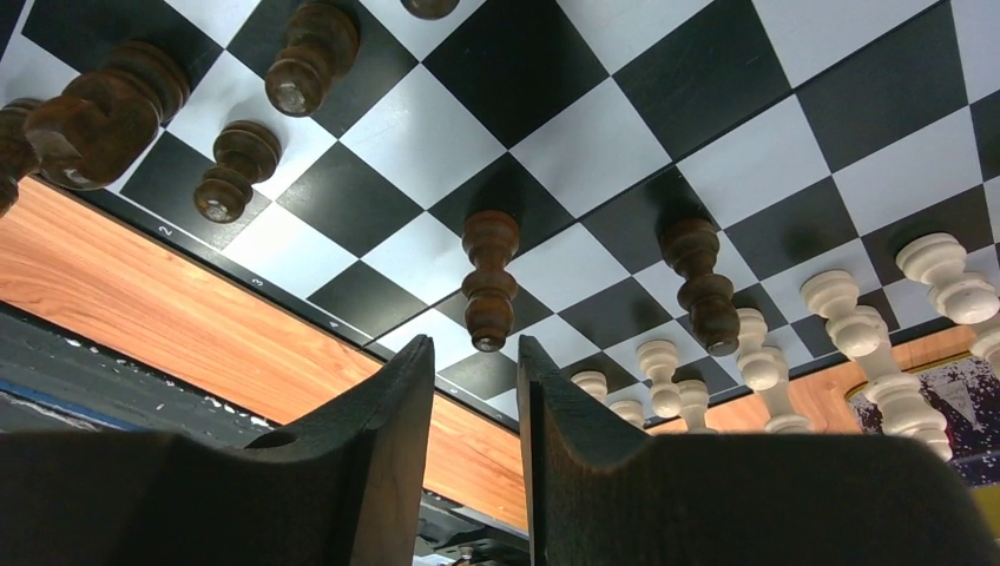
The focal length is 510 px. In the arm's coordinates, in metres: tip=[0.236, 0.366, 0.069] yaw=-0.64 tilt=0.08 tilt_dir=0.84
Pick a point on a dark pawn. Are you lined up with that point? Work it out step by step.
Dark pawn: pixel (248, 147)
Where the gripper would land: (477, 274)
Offset right in the picture ≈ -0.056 m
Offset up in the picture ≈ 0.053 m
Picture right, in the arm's axes = (cos(yaw), sin(yaw)) = (cos(-0.64), sin(-0.64)) = (0.802, -0.597)
Picture up, in the arm's axes = (-sin(yaw), cos(yaw)) = (0.597, 0.802)
Move = offset right × picture right + offset up × picture up = -0.056 × (0.802, -0.597) + 0.053 × (0.597, 0.802) = (-0.013, 0.076) m
Target = tip + move = (0.236, 0.366) + (-0.013, 0.076) = (0.223, 0.442) m
Distance to move = √((-0.013)² + 0.076²) = 0.077 m
Lined up (within 0.02 m)? 0.077 ≥ 0.02, so no
